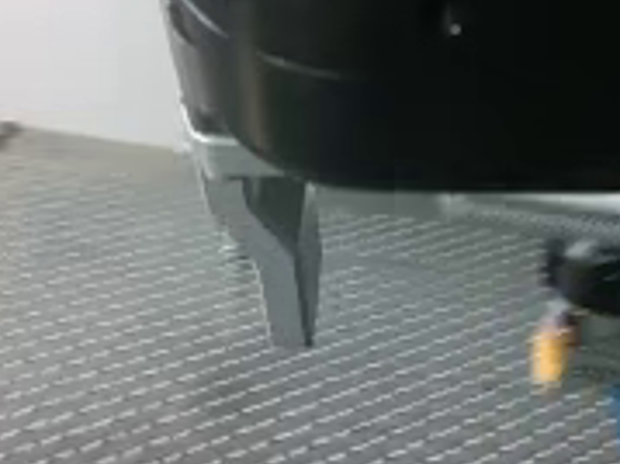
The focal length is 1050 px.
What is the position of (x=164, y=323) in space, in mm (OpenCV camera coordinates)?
(-87, 55, 642)

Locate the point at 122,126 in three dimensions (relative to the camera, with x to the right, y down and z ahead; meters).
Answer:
(-0.238, -0.135, 1.395)

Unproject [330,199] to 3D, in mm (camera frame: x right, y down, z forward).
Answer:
(16, -26, 825)

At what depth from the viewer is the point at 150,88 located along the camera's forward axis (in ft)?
4.483

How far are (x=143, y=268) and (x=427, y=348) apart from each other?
0.638ft

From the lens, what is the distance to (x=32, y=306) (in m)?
0.647

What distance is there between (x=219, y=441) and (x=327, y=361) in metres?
0.099

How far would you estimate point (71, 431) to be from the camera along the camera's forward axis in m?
0.544

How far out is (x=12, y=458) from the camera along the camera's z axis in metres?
0.523

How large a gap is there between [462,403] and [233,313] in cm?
15.7

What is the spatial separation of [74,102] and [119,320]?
0.798 m

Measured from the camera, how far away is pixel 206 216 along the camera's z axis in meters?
0.780

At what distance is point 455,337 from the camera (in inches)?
25.93

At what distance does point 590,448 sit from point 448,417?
0.080m

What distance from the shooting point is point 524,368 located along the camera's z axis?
63.2 cm

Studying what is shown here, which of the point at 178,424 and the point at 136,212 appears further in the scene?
the point at 136,212

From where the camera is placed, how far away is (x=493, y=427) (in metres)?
0.576

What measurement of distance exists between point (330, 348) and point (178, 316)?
0.095 m

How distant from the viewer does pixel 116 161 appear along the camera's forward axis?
852 millimetres
